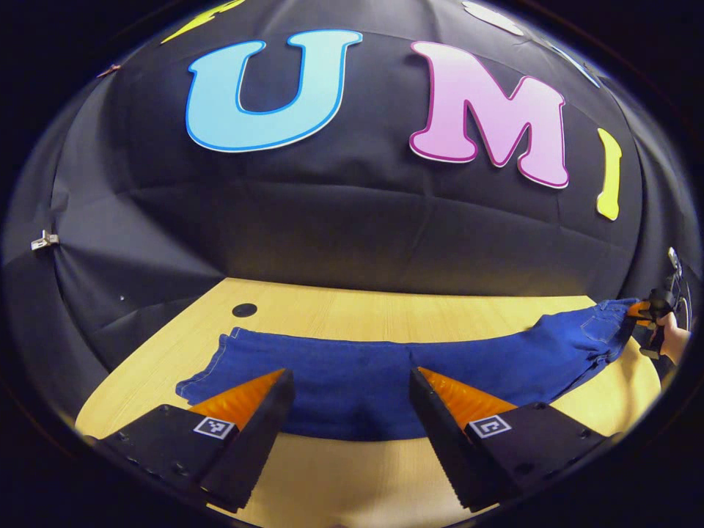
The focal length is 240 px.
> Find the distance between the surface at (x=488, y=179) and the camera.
It's about 33.8 cm away.
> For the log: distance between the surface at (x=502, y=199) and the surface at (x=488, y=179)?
approx 5.4 cm
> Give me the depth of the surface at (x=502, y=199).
Roughly 35.5 cm from the viewpoint.
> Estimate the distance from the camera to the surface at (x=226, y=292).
Somewhere near 51.8 cm.
